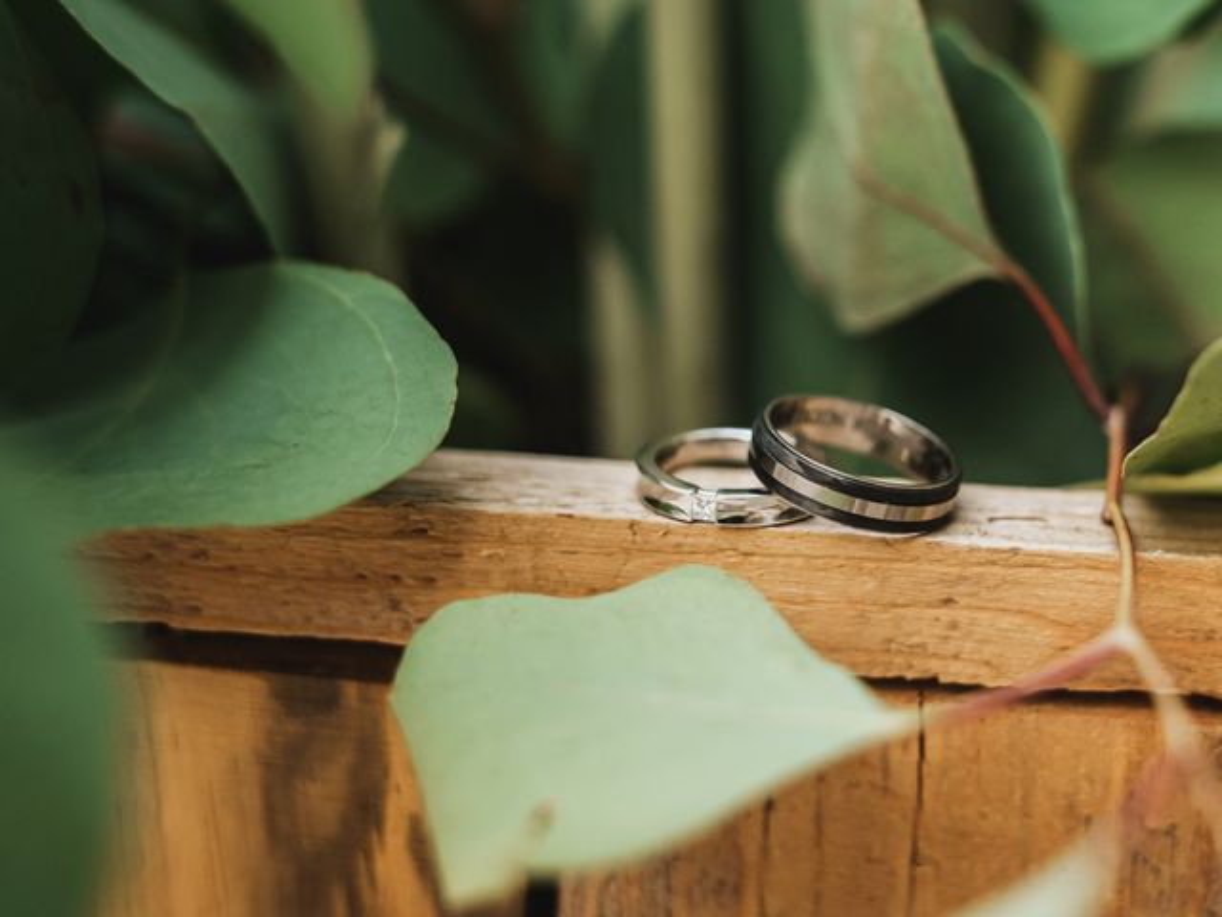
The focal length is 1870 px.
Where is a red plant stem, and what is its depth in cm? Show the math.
Location: (1028, 682)
Edge pixels: (927, 726), (1119, 644)
Span in pixels = √((1119 − 927)² + (726 − 644)²) = 209 px
True span ≈ 2.1 cm
Distance = focal length × true span / span in pixels = 1870 × 2.1 / 209 = 18.8 cm
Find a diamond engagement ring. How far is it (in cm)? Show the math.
Location: (707, 497)
Edge pixels: (636, 455), (806, 514)
Span in pixels = √((806 − 636)² + (514 − 455)²) = 180 px
True span ≈ 2.1 cm
Distance = focal length × true span / span in pixels = 1870 × 2.1 / 180 = 21.8 cm
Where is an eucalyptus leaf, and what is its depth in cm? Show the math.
Location: (611, 725)
Edge pixels: (413, 759), (905, 713)
Span in pixels = √((905 − 413)² + (759 − 713)²) = 494 px
True span ≈ 4.7 cm
Distance = focal length × true span / span in pixels = 1870 × 4.7 / 494 = 17.8 cm
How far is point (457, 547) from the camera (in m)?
0.22
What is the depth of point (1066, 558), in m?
0.21
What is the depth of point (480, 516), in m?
0.22
